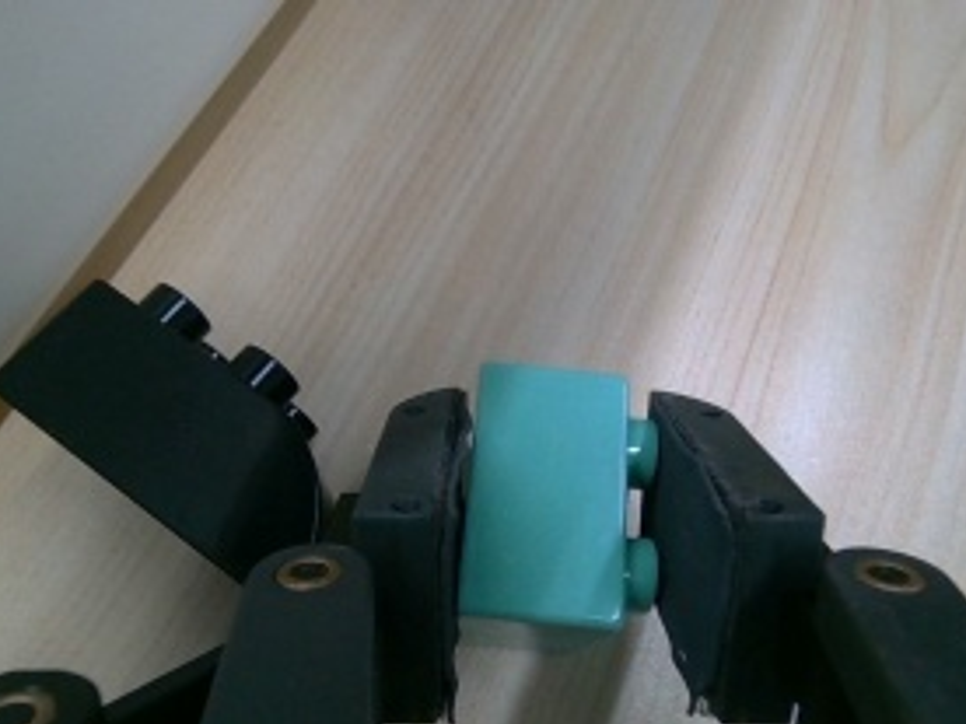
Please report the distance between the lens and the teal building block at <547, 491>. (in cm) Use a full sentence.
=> The teal building block at <547, 491> has a depth from the camera of 8.2 cm.
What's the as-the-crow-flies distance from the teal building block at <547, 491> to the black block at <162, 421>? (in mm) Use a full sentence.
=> A straight line from the teal building block at <547, 491> to the black block at <162, 421> would be 48 mm long.
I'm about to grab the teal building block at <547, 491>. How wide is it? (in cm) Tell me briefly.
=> The teal building block at <547, 491> is roughly 1.7 cm across.
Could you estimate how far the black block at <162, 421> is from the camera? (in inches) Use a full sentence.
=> The black block at <162, 421> appears at a camera distance of 3.6 in.
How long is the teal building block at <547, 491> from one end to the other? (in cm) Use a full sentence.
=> The longest side of the teal building block at <547, 491> is approximately 2.9 cm.
